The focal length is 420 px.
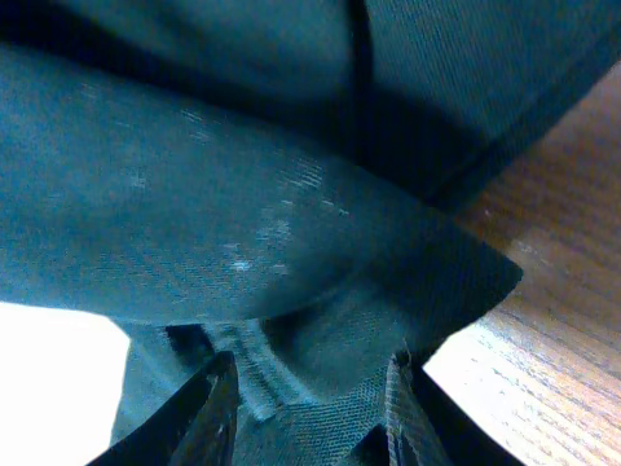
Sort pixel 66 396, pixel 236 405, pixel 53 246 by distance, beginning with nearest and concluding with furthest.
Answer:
pixel 236 405 < pixel 53 246 < pixel 66 396

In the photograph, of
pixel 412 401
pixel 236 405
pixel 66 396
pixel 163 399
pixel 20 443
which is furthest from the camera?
pixel 20 443

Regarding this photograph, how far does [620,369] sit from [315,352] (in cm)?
7.2

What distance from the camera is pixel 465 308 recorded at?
0.098m

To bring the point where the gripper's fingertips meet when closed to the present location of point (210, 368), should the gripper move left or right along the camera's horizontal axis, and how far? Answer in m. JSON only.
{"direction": "left", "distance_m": 0.020}

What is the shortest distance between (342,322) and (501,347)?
0.042 m

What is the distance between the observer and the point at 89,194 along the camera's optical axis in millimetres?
111

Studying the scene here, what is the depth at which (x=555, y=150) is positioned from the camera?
0.091 m

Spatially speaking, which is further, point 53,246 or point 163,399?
point 163,399

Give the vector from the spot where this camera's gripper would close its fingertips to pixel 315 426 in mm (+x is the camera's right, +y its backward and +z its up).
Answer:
(1, -17, -17)

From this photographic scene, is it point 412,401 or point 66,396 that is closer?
point 412,401

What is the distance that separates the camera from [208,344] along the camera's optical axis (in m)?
0.133

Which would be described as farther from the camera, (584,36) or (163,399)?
(163,399)

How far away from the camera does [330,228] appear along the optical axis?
3.80 inches

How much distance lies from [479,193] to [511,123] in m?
0.017

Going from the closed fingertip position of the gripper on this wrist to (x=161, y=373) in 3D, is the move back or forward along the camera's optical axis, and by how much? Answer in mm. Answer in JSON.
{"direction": "forward", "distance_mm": 50}

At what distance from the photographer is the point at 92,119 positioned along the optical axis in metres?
0.108

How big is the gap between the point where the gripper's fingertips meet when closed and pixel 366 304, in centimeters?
2.3

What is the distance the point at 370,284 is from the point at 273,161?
0.121 feet

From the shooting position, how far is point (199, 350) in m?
0.135

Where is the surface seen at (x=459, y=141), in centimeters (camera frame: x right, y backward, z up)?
(3.6, -9.9, 2.2)

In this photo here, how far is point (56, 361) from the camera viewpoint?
0.648ft

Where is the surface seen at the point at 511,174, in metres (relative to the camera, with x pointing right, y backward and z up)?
(0.047, -0.096, 0.014)

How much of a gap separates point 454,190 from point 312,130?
1.58 inches

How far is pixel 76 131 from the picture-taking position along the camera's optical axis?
0.109m

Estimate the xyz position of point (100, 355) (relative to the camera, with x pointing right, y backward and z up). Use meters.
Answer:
(-0.091, -0.181, -0.053)

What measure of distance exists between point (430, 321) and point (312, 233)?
3.4 centimetres
